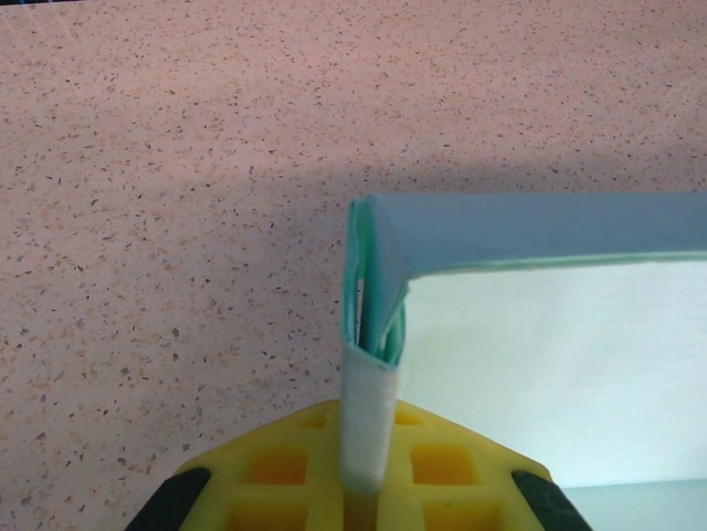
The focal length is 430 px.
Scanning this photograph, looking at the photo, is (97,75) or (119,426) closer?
(119,426)

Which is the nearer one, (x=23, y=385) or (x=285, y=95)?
(x=23, y=385)

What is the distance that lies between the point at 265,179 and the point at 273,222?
0.030 m

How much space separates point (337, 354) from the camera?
20.6cm

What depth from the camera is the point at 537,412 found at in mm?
140

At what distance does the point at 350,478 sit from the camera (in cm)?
6.3

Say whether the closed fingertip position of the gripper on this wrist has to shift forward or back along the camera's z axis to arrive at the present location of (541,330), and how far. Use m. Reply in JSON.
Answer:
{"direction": "forward", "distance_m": 0.025}

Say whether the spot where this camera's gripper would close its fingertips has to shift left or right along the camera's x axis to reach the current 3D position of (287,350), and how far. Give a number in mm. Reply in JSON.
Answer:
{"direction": "left", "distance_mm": 33}

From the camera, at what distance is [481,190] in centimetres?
26.2

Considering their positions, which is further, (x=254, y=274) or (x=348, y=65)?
(x=348, y=65)

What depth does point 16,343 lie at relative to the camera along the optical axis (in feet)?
0.639

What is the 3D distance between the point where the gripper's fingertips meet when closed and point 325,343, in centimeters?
11.7

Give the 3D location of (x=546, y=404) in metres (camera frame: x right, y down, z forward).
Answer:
(0.062, 0.045, 0.138)

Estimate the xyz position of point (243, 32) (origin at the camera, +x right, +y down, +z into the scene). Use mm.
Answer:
(-79, -168, 308)

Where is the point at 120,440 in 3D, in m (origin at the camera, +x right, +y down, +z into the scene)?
(-0.099, 0.075, 0.181)

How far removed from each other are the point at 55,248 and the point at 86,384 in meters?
0.076

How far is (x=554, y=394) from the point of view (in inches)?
5.35

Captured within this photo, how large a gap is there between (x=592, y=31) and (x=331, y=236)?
29.6 centimetres

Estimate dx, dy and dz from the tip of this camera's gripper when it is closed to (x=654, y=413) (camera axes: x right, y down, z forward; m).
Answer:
(0.103, 0.017, 0.054)

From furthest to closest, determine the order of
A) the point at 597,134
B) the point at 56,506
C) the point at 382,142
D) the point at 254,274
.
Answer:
the point at 597,134 > the point at 382,142 > the point at 254,274 > the point at 56,506

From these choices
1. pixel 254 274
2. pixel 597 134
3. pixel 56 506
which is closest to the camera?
pixel 56 506

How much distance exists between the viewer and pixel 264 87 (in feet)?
0.934

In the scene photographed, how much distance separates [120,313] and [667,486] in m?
0.259

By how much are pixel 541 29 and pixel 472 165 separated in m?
0.168

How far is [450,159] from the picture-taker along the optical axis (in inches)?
10.68

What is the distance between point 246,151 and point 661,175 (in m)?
0.270

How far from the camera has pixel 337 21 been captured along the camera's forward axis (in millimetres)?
324
